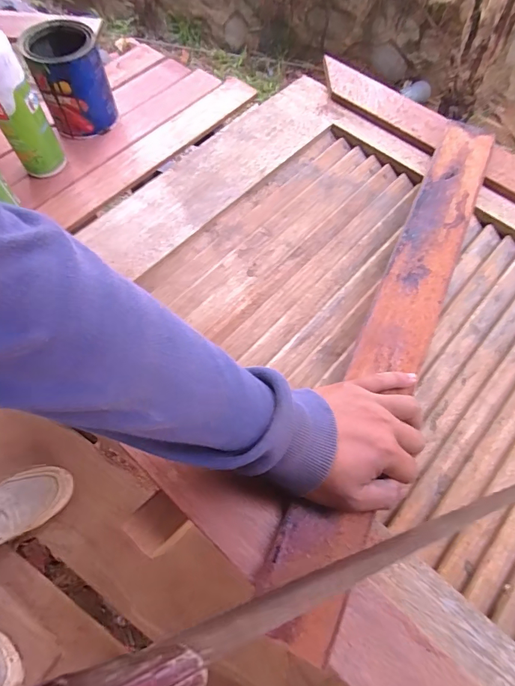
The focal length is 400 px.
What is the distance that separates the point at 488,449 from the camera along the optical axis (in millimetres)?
380

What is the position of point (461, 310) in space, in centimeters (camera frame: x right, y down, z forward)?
(22.7, -3.6, 44.5)

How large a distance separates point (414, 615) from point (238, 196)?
0.468m

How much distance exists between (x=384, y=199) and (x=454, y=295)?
0.155 metres

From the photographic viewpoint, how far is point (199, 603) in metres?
0.742

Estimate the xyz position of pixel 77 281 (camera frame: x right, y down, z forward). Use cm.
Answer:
(-8.5, -2.9, 19.0)

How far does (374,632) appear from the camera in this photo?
0.301 meters

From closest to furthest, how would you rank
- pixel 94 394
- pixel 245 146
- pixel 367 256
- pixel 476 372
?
pixel 94 394 → pixel 476 372 → pixel 367 256 → pixel 245 146

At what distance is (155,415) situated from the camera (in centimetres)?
22.9

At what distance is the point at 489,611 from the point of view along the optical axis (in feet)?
1.071

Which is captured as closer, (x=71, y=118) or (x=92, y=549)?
(x=71, y=118)

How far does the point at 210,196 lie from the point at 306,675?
0.764m

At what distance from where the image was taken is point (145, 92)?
29.65 inches

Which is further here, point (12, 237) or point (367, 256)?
point (367, 256)

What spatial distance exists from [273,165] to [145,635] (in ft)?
2.657

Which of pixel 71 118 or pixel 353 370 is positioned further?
pixel 71 118

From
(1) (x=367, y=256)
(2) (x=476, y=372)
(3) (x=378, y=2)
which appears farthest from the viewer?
(3) (x=378, y=2)

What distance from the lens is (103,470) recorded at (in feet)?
2.763

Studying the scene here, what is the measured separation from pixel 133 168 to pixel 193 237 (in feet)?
0.895

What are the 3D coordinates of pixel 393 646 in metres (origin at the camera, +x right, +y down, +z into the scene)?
(0.101, 0.226, 0.298)

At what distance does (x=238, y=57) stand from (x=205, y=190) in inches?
97.53

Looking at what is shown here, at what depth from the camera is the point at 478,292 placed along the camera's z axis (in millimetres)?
456

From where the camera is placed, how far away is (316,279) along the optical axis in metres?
0.462
